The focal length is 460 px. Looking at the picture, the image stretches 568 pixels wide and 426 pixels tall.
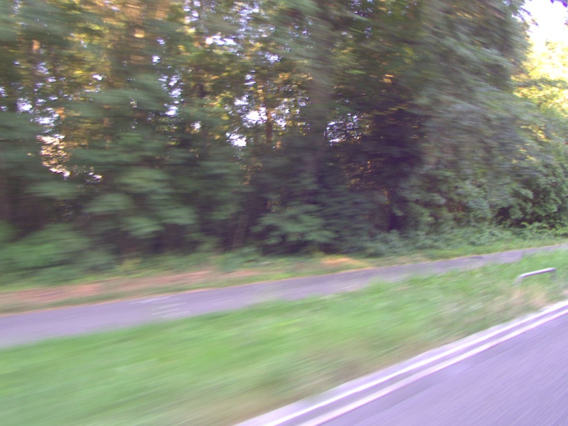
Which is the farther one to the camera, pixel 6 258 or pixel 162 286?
pixel 6 258

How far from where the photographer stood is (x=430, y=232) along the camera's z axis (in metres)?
18.8

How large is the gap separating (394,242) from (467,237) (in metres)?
5.14

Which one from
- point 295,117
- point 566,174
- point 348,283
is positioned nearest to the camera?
point 348,283

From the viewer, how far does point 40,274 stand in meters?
7.95

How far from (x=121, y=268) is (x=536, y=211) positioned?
26.1 metres

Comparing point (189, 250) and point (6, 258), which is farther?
point (189, 250)

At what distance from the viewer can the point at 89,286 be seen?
7.93 meters

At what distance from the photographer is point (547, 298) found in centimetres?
749

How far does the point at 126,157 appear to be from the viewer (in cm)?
837

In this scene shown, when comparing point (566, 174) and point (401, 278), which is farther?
point (566, 174)

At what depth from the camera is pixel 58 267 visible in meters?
7.92

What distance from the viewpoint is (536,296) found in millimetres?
7548

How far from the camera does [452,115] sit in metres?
8.52

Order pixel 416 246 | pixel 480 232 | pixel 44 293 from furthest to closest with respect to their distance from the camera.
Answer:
pixel 480 232, pixel 416 246, pixel 44 293

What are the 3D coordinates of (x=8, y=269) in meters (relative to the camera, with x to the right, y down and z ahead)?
(-5.14, 1.02, 8.23)

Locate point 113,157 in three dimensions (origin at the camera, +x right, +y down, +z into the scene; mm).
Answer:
(-3748, -1166, 9849)

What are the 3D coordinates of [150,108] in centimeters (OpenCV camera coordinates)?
(-279, -209, 935)

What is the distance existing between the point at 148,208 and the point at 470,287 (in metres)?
6.47

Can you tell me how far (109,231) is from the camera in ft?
29.3

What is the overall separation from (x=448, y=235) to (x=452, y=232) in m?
0.28

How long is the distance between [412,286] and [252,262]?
399cm

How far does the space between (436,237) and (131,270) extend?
12673 millimetres
